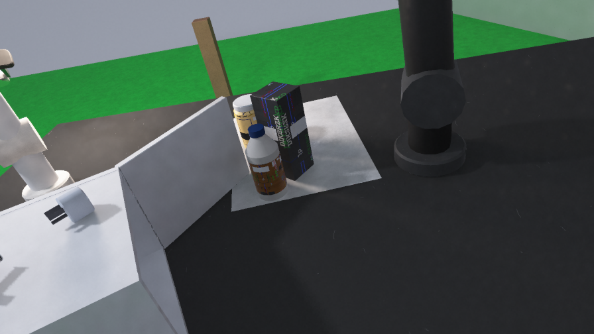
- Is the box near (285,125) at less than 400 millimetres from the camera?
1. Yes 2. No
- 2
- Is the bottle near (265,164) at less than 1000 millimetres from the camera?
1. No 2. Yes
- 2
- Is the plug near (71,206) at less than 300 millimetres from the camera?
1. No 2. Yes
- 1
